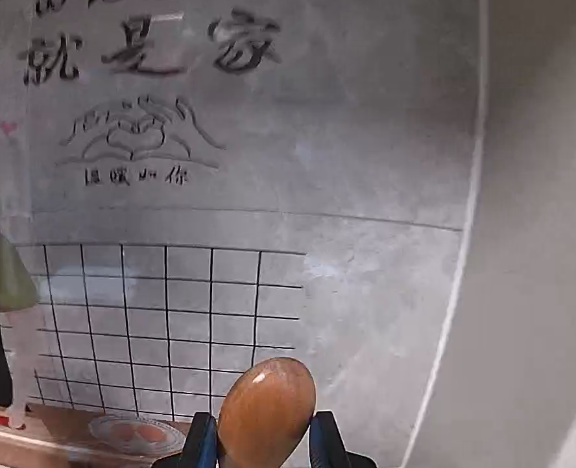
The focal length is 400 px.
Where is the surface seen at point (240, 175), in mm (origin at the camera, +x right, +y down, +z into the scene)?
(-38, -48, 323)

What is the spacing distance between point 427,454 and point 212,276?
28.4 centimetres

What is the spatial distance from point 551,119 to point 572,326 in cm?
13.5

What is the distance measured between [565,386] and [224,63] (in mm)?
330

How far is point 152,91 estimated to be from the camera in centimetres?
30.4

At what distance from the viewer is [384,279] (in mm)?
349

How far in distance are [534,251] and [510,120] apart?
10.8 cm

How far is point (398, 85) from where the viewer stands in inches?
12.26

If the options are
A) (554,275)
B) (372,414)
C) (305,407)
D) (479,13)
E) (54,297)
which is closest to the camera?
(305,407)

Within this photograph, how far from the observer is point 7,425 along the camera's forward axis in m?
0.372

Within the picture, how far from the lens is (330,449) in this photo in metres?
0.090

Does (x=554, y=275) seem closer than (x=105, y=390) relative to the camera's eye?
Yes

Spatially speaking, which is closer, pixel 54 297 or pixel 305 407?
pixel 305 407

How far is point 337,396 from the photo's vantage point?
37.5cm

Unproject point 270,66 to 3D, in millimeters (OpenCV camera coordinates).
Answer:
(-12, -138, 305)

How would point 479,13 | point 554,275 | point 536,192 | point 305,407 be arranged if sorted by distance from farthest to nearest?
point 479,13, point 536,192, point 554,275, point 305,407

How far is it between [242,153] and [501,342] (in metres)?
0.251

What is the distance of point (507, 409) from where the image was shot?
23.7 centimetres

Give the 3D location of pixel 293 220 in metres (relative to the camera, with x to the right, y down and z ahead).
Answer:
(0.005, -0.012, 0.334)

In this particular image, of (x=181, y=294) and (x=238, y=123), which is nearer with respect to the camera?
(x=238, y=123)

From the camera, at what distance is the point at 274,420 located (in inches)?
4.24

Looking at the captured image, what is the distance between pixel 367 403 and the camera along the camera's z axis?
0.378 m

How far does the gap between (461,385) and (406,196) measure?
6.82 inches
